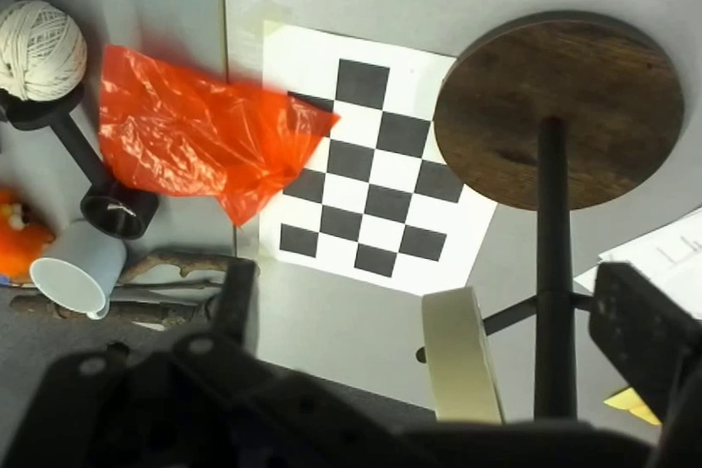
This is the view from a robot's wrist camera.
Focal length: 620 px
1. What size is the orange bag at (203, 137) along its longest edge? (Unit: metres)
0.19
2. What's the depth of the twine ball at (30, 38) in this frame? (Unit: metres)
0.48
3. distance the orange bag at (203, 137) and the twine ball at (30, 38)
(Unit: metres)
0.16
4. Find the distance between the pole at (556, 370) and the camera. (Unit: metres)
0.30
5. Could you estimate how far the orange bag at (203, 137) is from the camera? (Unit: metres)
0.55
